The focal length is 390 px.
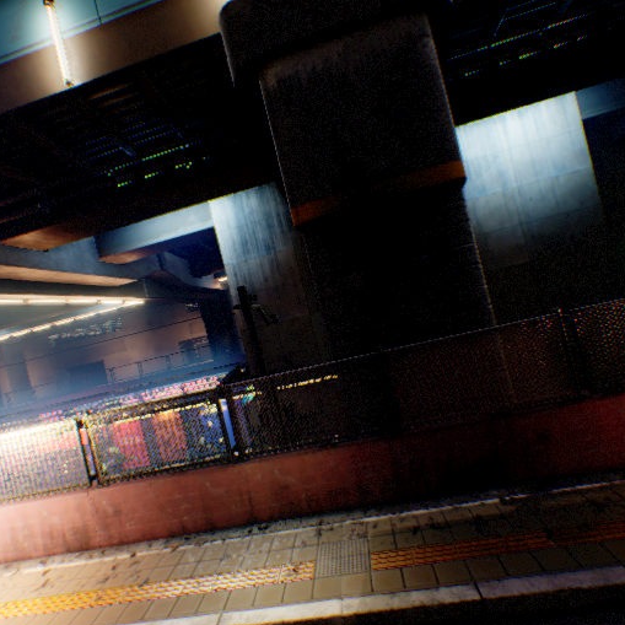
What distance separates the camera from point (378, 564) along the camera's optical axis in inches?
184

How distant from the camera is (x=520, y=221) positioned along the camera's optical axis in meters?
16.4

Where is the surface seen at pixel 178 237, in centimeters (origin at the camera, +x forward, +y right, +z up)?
(1776, -627, 345)

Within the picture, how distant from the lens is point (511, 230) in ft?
54.1

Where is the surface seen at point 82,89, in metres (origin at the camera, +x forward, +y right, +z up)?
(8.72, -5.34, 5.16)

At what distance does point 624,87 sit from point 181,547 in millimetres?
21101

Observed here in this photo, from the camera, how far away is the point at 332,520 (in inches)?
229

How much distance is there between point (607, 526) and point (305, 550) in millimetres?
3495

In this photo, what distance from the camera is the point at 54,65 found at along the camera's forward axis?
8638 millimetres

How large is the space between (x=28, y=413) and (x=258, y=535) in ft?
80.1

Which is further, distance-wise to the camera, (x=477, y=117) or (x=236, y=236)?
(x=236, y=236)

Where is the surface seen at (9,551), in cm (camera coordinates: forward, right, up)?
(646, -534, -421)

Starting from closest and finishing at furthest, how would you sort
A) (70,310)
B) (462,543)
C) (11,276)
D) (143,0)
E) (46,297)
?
(462,543), (143,0), (11,276), (46,297), (70,310)

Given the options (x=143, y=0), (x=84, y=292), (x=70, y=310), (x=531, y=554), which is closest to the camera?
(x=531, y=554)

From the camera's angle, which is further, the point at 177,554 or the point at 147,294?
the point at 147,294

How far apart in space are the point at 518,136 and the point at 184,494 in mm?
17487

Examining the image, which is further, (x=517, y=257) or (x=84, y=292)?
(x=84, y=292)

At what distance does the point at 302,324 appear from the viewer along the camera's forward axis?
17.2 m

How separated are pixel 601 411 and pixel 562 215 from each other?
43.3 ft

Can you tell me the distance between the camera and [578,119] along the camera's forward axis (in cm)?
1621

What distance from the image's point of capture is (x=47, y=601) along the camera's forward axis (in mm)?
5175

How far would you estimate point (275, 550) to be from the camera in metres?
5.35

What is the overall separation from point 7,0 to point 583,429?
14.3 m
